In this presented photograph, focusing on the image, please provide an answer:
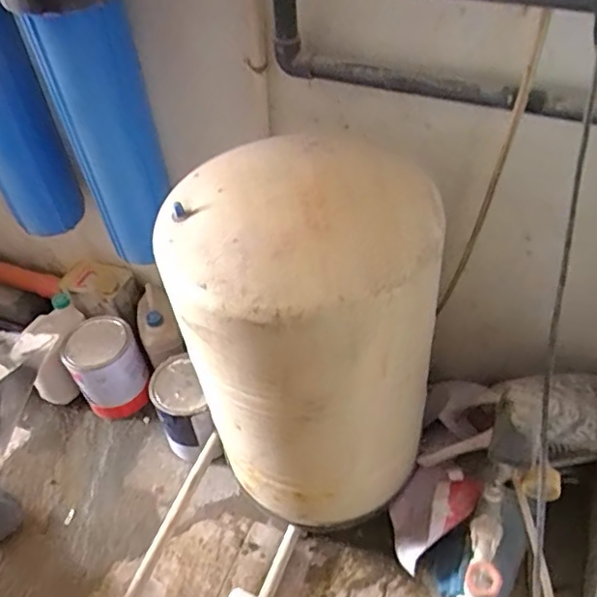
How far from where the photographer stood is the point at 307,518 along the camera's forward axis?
3.394ft

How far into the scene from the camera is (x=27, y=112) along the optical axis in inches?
42.02

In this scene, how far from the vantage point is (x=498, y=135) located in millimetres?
839

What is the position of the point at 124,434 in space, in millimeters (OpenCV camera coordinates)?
(-462, 360, 1495)

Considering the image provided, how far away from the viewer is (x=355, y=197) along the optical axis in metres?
0.703

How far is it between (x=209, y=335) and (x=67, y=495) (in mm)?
929

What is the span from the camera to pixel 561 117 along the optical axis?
2.550 ft

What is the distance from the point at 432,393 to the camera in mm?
1360

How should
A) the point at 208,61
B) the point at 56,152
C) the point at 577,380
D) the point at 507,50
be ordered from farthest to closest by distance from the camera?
the point at 56,152 → the point at 577,380 → the point at 208,61 → the point at 507,50

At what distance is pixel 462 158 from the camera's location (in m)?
0.906

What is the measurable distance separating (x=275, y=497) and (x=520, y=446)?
0.455 metres

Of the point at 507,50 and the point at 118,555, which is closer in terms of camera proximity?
the point at 507,50

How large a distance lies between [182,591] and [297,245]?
89.3 centimetres

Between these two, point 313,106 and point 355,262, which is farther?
point 313,106

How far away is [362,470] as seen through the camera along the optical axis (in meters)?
0.927

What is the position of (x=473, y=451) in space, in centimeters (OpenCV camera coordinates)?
(32.4, 28.3, 104.2)

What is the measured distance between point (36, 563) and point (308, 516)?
68.2 centimetres

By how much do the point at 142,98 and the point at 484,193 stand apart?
0.607m

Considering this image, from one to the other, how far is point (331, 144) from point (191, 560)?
930mm

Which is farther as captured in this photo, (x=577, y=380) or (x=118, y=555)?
(x=118, y=555)

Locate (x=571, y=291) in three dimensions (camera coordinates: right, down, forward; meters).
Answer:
(0.558, -0.015, 1.153)

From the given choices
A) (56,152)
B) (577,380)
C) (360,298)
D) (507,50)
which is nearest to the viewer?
(360,298)

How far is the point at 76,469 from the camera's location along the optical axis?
56.70 inches
